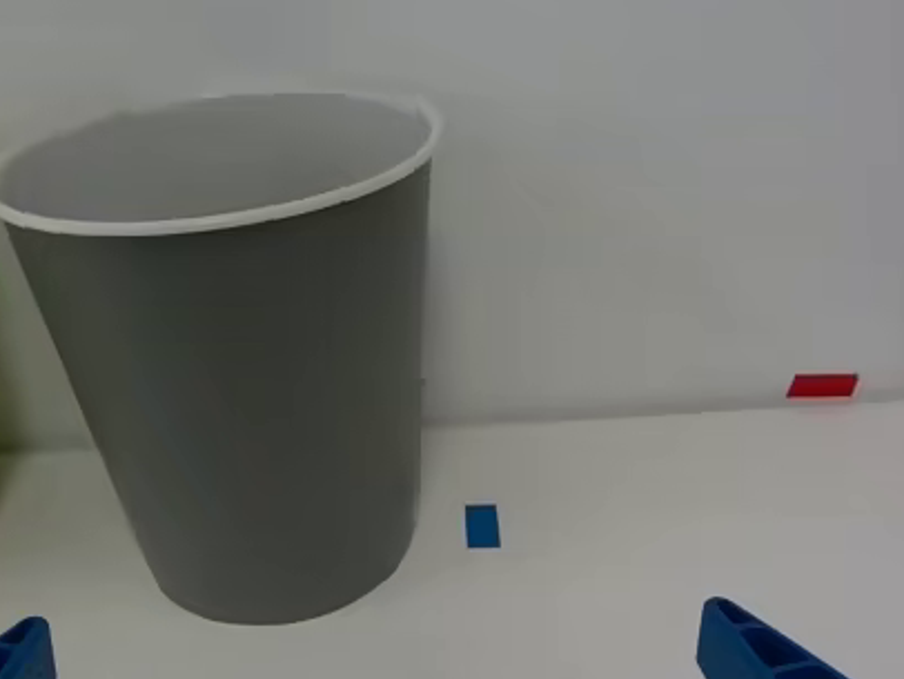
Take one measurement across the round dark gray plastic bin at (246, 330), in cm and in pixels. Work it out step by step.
Real size: about 27.4 cm
Opposite edges: (210, 99), (210, 615)
Apparent size = 615 - 99 = 516 px
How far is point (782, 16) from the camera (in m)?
0.46
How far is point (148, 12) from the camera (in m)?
0.45
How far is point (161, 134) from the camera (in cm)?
47.0
